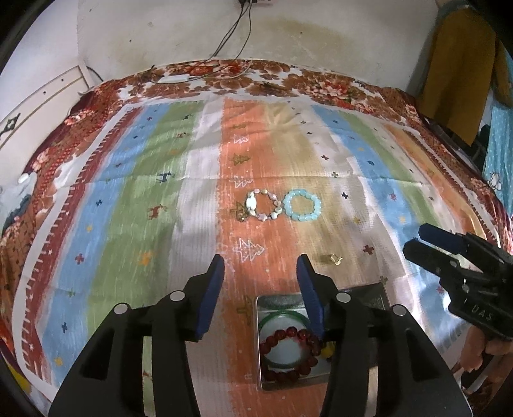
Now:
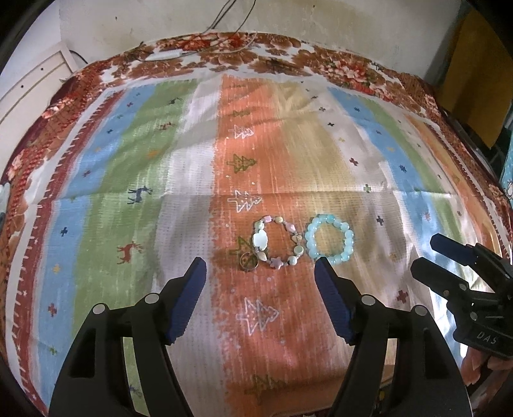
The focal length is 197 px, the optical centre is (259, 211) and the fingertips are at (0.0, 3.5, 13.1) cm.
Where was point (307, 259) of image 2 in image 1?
[285, 216]
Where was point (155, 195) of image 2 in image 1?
[177, 178]
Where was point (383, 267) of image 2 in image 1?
[349, 227]
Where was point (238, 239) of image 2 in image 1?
[236, 203]
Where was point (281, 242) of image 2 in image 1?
[266, 205]
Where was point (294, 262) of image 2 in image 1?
[275, 217]
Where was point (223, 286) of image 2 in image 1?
[224, 230]
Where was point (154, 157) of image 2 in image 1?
[175, 154]
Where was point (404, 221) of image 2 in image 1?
[368, 197]
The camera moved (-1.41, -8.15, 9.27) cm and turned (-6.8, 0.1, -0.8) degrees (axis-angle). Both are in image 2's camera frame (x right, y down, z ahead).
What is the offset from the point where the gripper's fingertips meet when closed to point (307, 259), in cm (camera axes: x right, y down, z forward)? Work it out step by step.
Match in image 1: (285, 216)
Lens distortion: small
Corrected for the turn = (285, 216) rotated by (6.8, -0.1, 0.8) degrees = (285, 193)
Shift in y = 193 − 259 = -66 px
Pixels from centre = 193 − 211 = -18 px
Depth = (focal length × move down − pixels from centre × move ahead) ÷ shift = (197 × (-8.15) − (-18) × 9.27) ÷ (-66) = (-1605.55 − (-166.86)) ÷ (-66) = -1438.69 ÷ (-66) = 21.8 cm
Right of the camera ≈ 5.5 cm
Down from the camera ≈ 5.5 cm
Offset = (right, down, depth) − fingertips = (5.5, 5.5, 21.8) − (0.0, 3.5, 13.1) = (5.5, 2.0, 8.7) cm
Is that point where the fingertips would close? no
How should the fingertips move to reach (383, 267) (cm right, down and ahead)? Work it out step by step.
Match in image 1: (349, 227)
Lens distortion: too large to triangulate
Depth by eye ≈ 21.2 cm
Right of the camera ≈ 16.1 cm
Down from the camera ≈ 7.2 cm
Offset = (right, down, depth) − fingertips = (16.1, 7.2, 21.2) − (0.0, 3.5, 13.1) = (16.1, 3.7, 8.1) cm
Is that point where the fingertips would close? no
